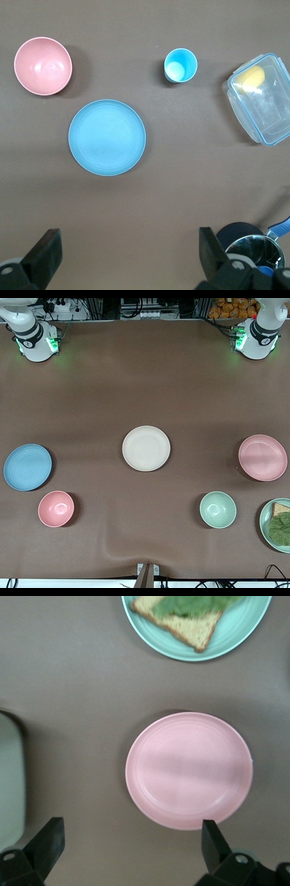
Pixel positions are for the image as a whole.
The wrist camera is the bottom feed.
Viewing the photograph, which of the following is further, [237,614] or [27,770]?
[27,770]

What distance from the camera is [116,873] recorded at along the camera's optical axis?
1.493 ft

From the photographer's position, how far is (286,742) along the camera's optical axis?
371 millimetres

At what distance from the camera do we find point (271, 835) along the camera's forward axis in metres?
0.413

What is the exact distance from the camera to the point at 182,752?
386 mm

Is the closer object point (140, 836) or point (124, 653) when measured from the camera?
point (124, 653)

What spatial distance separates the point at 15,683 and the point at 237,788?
1.306ft

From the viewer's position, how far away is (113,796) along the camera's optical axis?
41.5 cm

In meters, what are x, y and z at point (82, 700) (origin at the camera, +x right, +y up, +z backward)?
(-0.099, 0.065, -0.376)

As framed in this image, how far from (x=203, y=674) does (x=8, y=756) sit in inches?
12.52

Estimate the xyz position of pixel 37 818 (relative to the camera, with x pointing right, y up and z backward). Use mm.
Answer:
(-200, -145, -436)

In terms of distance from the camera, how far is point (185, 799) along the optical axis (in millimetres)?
406

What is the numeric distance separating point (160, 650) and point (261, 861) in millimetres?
414

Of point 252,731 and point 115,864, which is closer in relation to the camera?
point 252,731

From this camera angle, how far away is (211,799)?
402mm

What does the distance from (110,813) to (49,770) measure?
13.2 cm

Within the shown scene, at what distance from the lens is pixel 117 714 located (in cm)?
37.8

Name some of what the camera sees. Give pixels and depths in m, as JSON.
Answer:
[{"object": "pink plate", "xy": [188, 770], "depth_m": 0.393}]
